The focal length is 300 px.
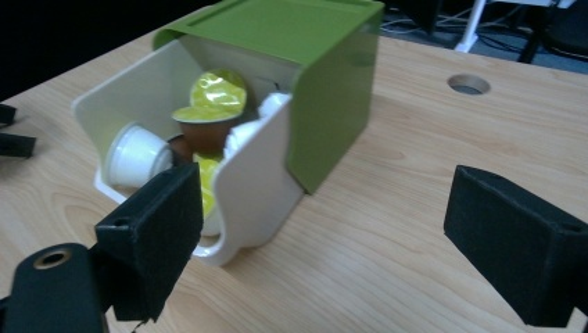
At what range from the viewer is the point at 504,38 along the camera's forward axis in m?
1.696

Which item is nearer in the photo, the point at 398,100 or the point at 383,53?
the point at 398,100

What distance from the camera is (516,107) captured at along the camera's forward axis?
1.134 feet

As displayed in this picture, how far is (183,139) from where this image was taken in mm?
260

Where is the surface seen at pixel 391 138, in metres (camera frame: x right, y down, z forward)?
(0.105, -0.030, 0.323)

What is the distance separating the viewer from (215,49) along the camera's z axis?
0.268 meters

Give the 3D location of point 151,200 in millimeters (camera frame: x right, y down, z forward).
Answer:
(-32, 8, 69)

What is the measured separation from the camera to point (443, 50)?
451 mm

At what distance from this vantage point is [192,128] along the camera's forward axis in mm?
222

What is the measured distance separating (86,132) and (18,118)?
289 millimetres

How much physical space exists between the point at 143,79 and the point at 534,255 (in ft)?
0.855

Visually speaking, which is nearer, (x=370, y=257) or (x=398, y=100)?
(x=370, y=257)

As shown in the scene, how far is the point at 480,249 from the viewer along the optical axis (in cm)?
7.9

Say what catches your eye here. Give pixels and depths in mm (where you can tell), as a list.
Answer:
- yellow-topped brown capsule [211, 104]
- white capsule [135, 157]: 210 mm
- green lid [333, 77]: 219 mm

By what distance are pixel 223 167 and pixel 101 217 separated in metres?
0.193

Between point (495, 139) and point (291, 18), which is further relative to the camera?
point (495, 139)

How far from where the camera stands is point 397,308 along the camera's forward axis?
0.204 meters

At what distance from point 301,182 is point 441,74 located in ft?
0.940
